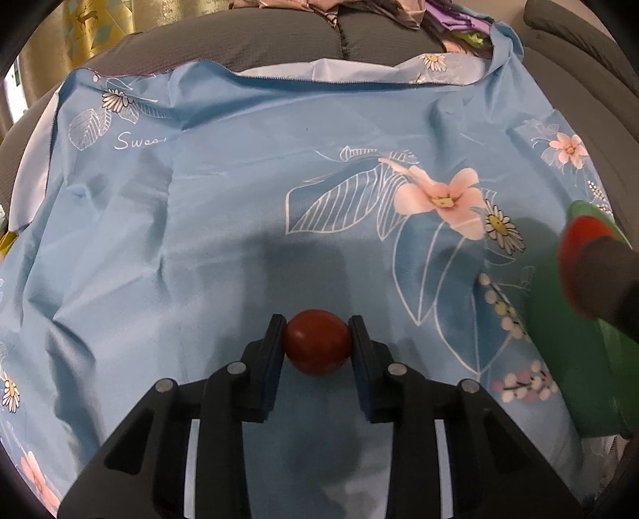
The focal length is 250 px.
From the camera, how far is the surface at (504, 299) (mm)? It's 112 mm away.
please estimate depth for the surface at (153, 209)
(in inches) It's about 6.1 in away.
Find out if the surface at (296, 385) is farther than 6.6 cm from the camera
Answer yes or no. Yes
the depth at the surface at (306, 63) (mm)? Depth: 304 mm.
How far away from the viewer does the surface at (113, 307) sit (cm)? Around 11.2 cm.
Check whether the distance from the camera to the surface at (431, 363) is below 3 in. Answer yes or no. No
